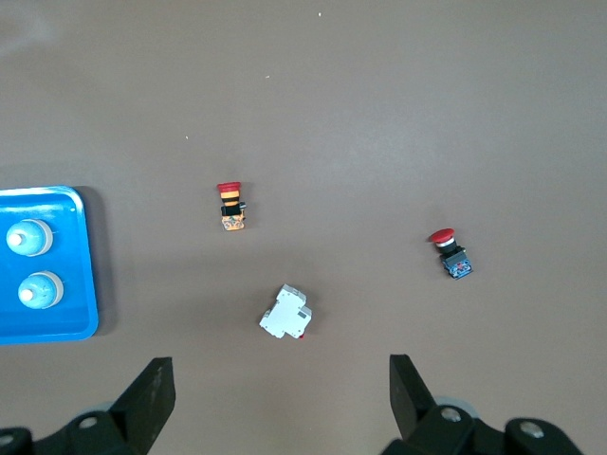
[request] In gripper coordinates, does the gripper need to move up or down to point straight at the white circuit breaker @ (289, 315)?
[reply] down
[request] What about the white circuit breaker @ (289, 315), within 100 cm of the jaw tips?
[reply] yes
